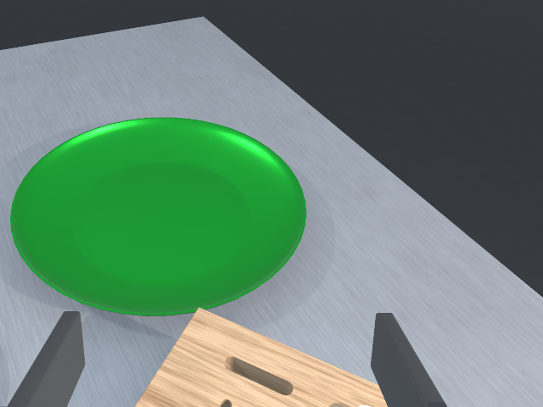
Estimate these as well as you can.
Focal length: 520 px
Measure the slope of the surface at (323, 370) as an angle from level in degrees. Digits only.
0
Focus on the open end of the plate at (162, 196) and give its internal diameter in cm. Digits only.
22
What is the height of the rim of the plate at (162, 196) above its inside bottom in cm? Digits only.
2
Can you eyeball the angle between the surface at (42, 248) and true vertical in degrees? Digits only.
65
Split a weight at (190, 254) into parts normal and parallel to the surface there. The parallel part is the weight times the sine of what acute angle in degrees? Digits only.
0
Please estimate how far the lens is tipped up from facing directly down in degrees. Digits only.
49
